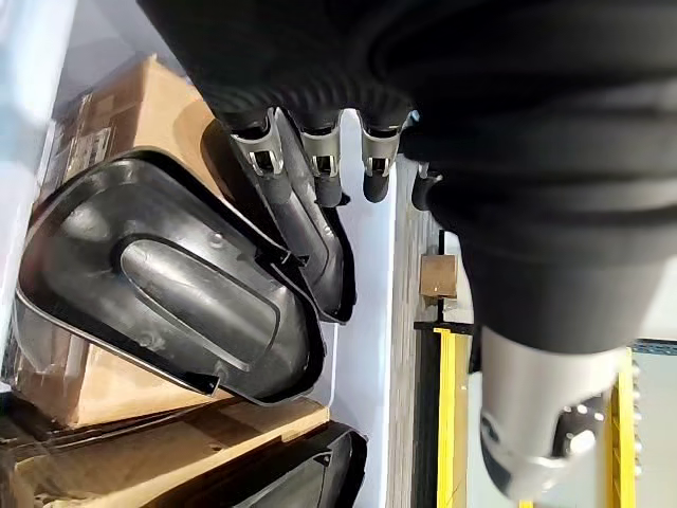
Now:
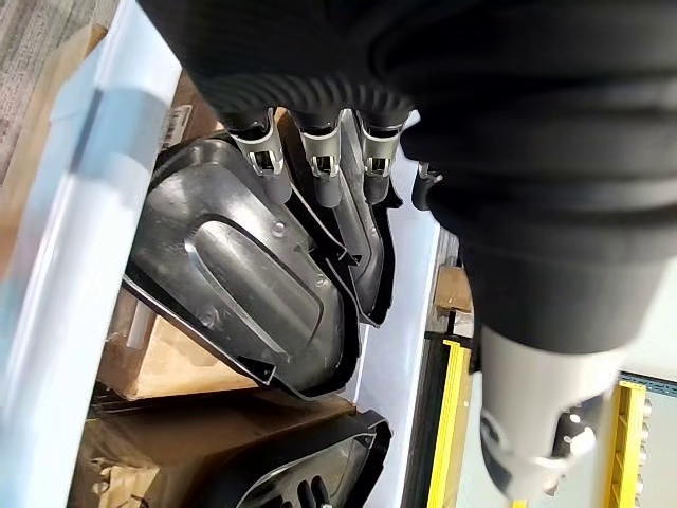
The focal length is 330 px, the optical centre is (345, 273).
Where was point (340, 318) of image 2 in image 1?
[300, 320]
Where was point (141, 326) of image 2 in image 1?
[77, 355]
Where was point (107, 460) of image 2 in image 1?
[50, 495]
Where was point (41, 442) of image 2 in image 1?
out of view
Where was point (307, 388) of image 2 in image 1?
[270, 395]
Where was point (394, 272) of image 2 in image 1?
[354, 268]
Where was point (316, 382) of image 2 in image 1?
[282, 387]
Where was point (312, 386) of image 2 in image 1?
[277, 391]
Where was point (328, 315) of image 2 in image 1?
[287, 320]
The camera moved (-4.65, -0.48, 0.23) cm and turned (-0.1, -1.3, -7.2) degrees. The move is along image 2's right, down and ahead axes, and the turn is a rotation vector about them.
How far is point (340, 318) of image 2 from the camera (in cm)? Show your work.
Match in image 1: (300, 320)
Lens distortion: small
Corrected for the turn = (300, 320) rotated by (0.1, 1.3, 7.2) degrees = (302, 314)
Shift in x = 302 - 340 = -38 px
Pixels from centre = 302 - 345 = -43 px
Depth = (focal length * move right - pixels from centre * move ahead) / shift = (330 * (-4.65) - (-43) * 0.23) / (-38) = (-1534.5 - (-9.89)) / (-38) = -1524.61 / (-38) = 40.1 cm
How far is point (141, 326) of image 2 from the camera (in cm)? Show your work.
Match in image 1: (77, 355)
Lens distortion: small
Corrected for the turn = (77, 355) rotated by (0.1, 1.3, 7.2) degrees = (81, 320)
Shift in x = 81 - 141 = -60 px
Pixels from centre = 81 - 345 = -264 px
Depth = (focal length * move right - pixels from centre * move ahead) / shift = (330 * (-4.65) - (-264) * 0.23) / (-60) = (-1534.5 - (-60.72)) / (-60) = -1473.78 / (-60) = 24.6 cm
